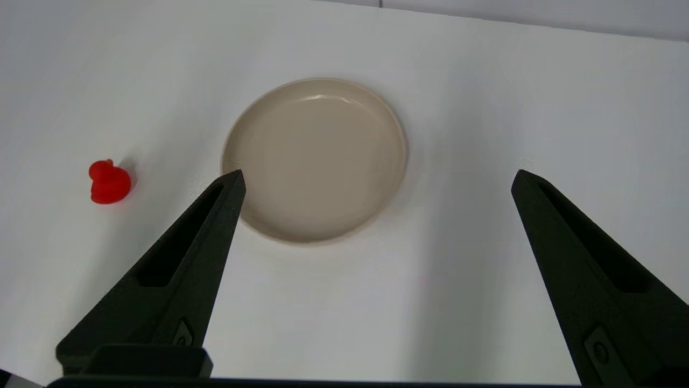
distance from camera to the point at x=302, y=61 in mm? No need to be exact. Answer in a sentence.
Measured from the camera, the point at x=302, y=61 is 499 millimeters away.

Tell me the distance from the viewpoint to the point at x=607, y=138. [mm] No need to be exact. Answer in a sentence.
The depth of the point at x=607, y=138 is 406 millimeters.

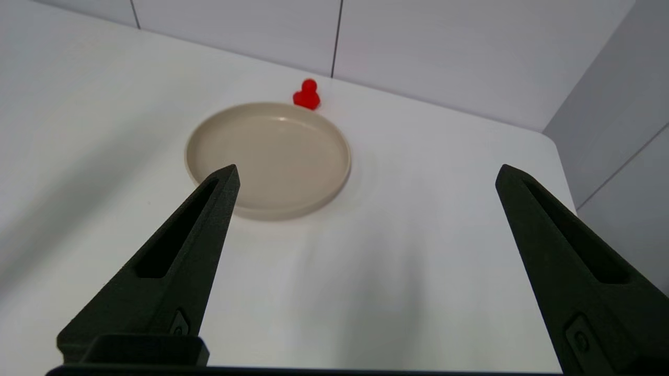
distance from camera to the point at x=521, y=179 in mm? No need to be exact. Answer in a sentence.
Measured from the camera, the point at x=521, y=179 is 116 millimeters away.

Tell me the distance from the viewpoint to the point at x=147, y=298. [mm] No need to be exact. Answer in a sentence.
The depth of the point at x=147, y=298 is 73 millimeters.

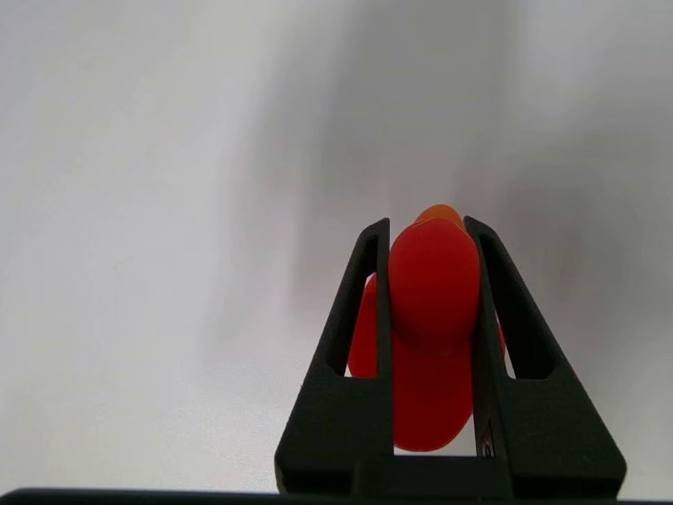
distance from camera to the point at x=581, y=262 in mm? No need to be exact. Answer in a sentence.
Measured from the camera, the point at x=581, y=262 is 175 millimeters away.

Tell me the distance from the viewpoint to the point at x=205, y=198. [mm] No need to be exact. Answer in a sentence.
The depth of the point at x=205, y=198 is 199 millimeters.

